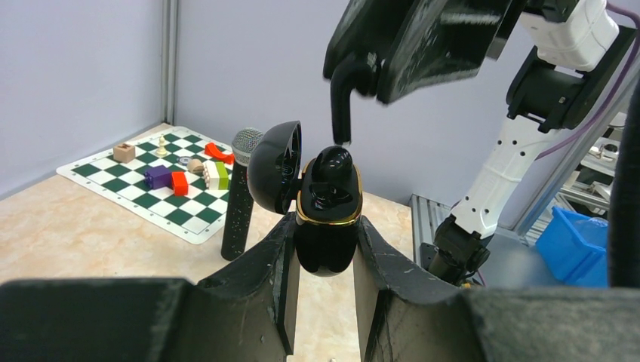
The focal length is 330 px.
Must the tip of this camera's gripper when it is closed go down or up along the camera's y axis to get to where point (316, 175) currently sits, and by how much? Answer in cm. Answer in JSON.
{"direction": "up", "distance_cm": 2.1}

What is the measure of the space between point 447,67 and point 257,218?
561 mm

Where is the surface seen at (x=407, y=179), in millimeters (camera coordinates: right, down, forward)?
(222, -3, 877)

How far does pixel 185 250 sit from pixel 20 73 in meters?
0.39

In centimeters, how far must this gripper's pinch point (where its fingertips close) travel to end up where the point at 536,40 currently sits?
35.0

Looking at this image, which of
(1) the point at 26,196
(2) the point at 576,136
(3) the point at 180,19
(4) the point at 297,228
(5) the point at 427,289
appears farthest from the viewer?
(3) the point at 180,19

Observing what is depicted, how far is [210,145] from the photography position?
2.648 ft

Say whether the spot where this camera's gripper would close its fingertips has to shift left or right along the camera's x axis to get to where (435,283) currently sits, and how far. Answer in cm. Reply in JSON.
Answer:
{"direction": "right", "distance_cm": 2.5}

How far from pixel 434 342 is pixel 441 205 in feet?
2.97

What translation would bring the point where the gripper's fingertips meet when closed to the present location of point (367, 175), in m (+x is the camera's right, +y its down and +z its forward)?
(0.117, -0.035, 0.747)

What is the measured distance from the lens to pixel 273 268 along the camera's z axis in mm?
85

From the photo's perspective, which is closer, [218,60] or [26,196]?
[26,196]

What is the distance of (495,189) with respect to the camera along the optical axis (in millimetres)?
496

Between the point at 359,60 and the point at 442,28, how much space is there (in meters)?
0.04

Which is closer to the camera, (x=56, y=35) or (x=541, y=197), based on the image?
(x=56, y=35)

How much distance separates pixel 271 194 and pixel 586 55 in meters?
0.42

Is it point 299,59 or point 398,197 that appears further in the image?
point 398,197

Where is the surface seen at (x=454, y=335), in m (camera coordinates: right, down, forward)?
(0.014, 0.016, 0.034)

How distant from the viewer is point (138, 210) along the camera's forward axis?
23.01 inches

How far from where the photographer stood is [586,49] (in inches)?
14.19

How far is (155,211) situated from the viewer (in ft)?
1.94

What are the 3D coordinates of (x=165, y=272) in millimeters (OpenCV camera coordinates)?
(-242, 139, 491)

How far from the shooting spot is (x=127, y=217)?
562 mm

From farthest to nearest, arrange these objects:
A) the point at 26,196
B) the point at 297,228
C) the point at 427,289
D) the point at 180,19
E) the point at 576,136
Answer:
the point at 180,19 → the point at 576,136 → the point at 26,196 → the point at 297,228 → the point at 427,289

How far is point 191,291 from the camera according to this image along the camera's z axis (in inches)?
1.55

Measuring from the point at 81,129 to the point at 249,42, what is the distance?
416 millimetres

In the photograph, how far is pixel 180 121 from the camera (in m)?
0.94
